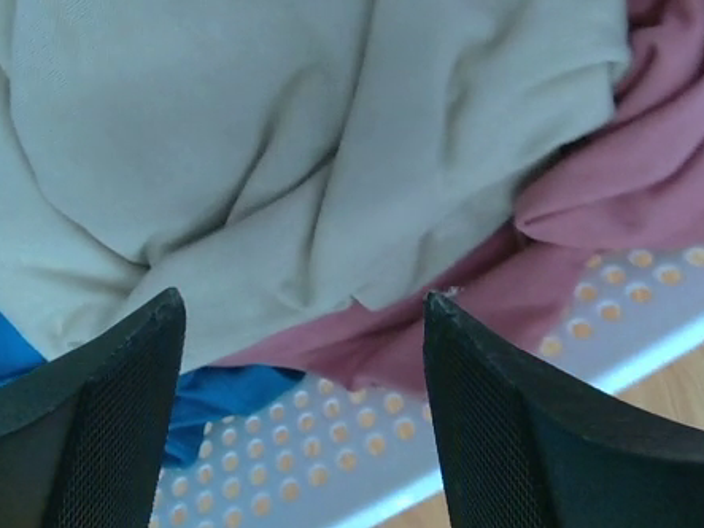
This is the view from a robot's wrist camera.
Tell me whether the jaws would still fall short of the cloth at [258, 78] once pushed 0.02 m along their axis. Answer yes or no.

Yes

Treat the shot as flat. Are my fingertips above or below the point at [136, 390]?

Above

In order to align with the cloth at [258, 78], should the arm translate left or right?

Left

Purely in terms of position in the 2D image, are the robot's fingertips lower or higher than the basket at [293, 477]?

Higher

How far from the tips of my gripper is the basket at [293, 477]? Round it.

10 cm

